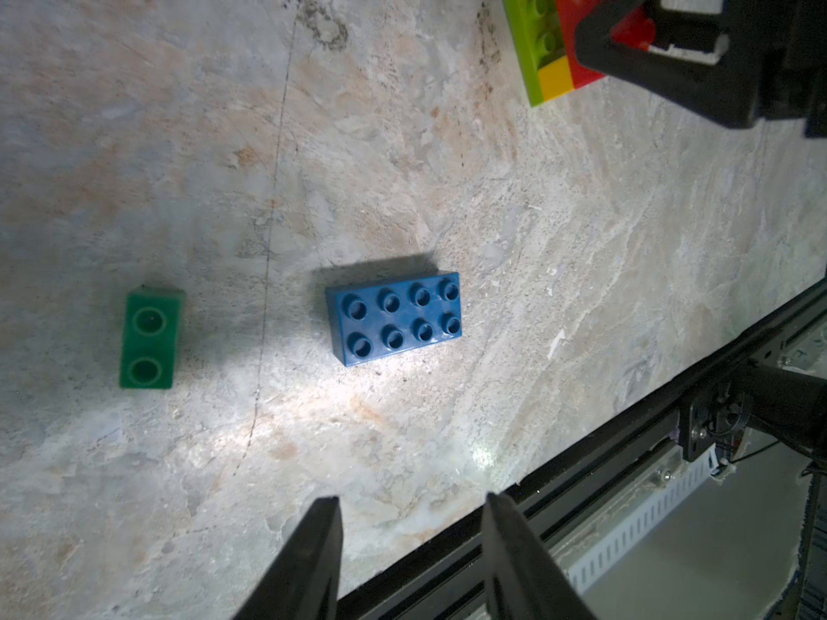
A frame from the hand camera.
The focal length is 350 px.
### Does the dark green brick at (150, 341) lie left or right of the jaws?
Left, as far as I can tell.

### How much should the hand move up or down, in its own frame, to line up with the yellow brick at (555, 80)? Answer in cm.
The TCP, moving up or down in the gripper frame to center on the yellow brick at (555, 80), needs to go 10.8 cm up.

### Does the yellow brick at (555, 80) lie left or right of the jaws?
Right, as far as I can tell.

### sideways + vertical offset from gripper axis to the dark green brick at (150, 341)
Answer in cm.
Shift 8.9 cm to the left and 2.7 cm up.

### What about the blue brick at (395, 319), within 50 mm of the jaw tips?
No.

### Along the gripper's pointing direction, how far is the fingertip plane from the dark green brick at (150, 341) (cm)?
4.0 cm along the approach axis.

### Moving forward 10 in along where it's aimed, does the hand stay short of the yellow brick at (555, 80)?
No.

